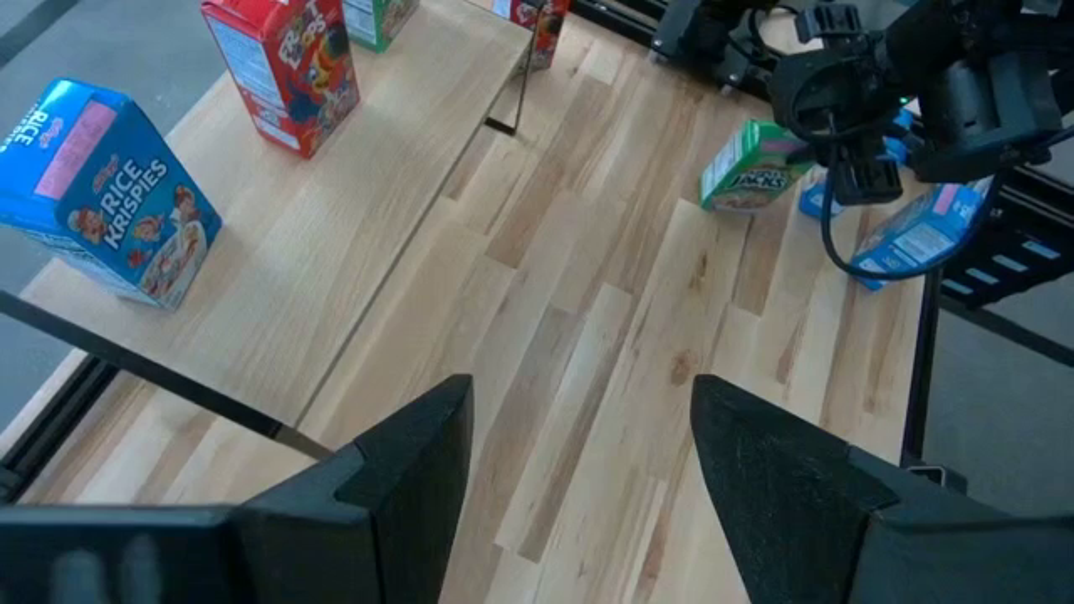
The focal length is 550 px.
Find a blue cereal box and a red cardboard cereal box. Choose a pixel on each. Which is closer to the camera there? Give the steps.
Blue cereal box: pixel (103, 198), depth: about 27.3 cm
Red cardboard cereal box: pixel (549, 27), depth: about 60.9 cm
Compare the depths: 27.3 < 60.9
Closer to the camera: blue cereal box
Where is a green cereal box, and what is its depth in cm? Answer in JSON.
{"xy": [747, 177], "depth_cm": 58.1}
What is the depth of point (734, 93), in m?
0.716
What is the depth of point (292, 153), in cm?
41.1
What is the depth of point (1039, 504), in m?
1.505
